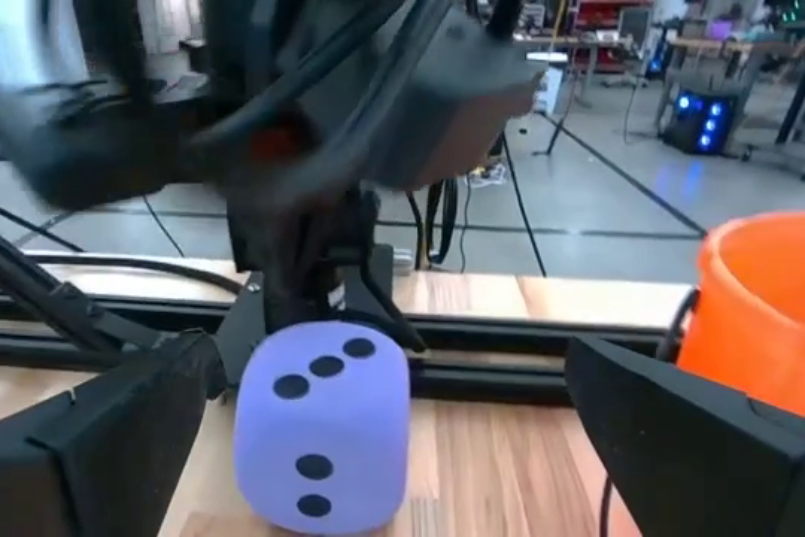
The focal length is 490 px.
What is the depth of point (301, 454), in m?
0.215
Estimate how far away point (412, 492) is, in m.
0.265
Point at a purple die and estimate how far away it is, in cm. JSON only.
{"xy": [321, 434], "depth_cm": 21.1}
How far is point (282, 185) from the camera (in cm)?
15.5
